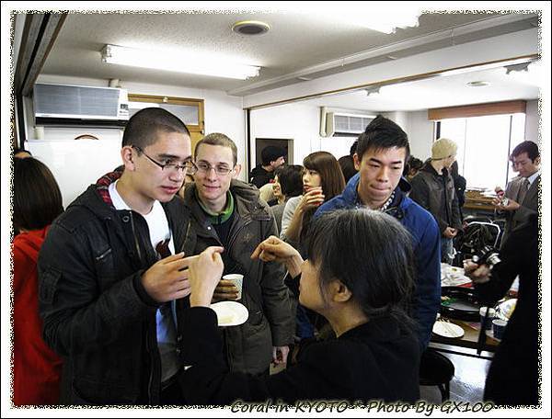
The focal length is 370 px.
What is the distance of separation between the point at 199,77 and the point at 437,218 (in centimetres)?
333

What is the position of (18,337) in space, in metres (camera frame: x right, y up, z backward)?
(-0.95, -0.47, -1.35)

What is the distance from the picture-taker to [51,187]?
4.94ft

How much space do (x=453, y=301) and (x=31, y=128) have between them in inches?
192

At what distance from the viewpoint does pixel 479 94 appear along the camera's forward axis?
6.44 meters

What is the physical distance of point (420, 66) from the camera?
3.40 meters

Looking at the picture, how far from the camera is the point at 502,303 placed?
6.29ft

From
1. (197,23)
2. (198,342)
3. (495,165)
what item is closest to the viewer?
(198,342)

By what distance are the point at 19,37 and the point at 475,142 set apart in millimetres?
8798

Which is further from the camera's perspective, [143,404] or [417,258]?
[417,258]

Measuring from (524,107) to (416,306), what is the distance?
736 cm

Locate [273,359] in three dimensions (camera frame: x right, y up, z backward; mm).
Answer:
(-11, -703, -1708)

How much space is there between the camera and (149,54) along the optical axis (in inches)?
138

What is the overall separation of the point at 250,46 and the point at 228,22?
0.61 meters

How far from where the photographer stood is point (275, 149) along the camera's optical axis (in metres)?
4.50

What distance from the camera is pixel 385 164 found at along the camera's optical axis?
4.88 feet

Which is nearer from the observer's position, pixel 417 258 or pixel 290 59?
pixel 417 258

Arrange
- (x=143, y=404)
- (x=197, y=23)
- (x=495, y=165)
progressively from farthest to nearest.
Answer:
(x=495, y=165) > (x=197, y=23) > (x=143, y=404)

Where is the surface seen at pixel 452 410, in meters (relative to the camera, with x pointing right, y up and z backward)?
(0.42, -0.48, -0.88)

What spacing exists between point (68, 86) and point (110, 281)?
12.9 ft

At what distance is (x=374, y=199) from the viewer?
154cm

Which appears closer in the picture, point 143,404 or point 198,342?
point 198,342

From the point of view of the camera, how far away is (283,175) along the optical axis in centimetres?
284
